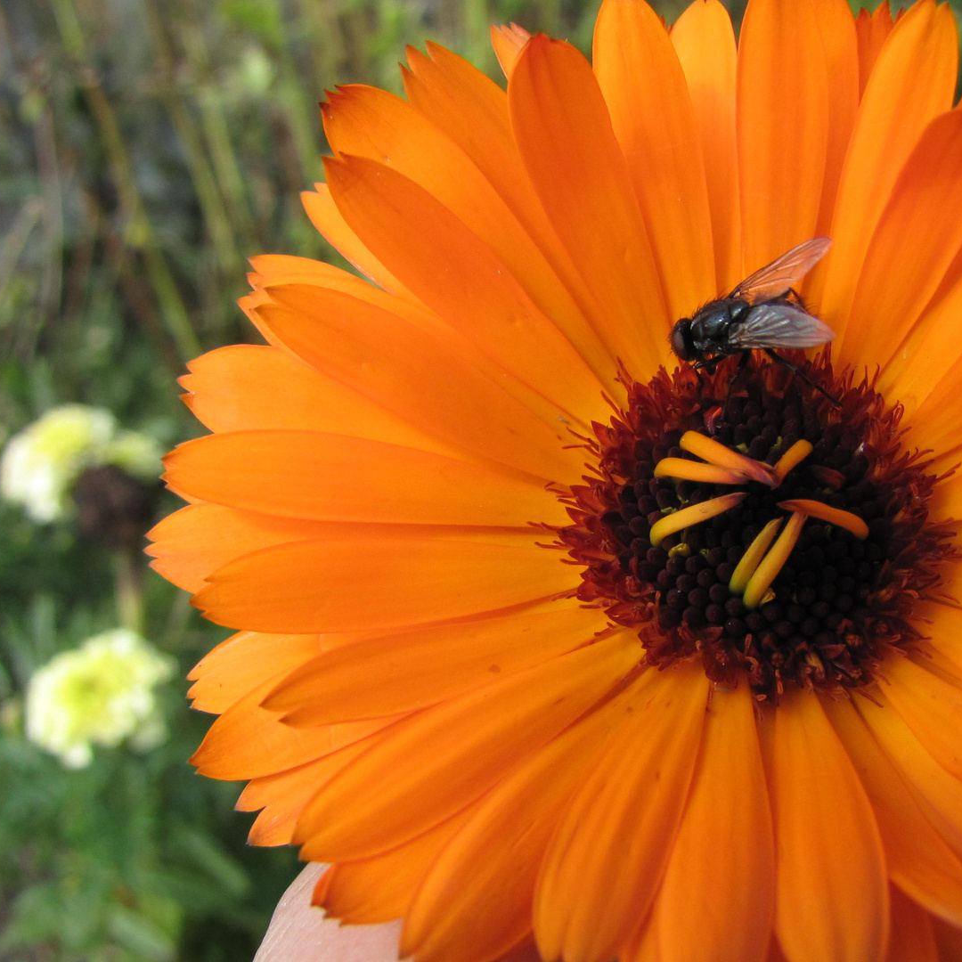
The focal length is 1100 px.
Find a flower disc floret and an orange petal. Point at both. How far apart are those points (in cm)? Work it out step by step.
Flower disc floret: at (756, 525), depth ≈ 6.2 cm
Orange petal: at (353, 480), depth ≈ 5.9 cm
Difference in the image plane ≈ 2.2 cm
Depth difference = 6.2 - 5.9 = 0.3 cm
Straight-line distance = sqrt(difference in the image plane^2 + depth difference^2) = sqrt(2.2^2 + 0.3^2) = 2.2 cm
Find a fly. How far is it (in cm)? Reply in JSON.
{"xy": [756, 315], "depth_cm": 5.9}
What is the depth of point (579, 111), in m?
0.058
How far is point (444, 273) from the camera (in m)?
0.059
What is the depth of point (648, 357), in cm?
6.9
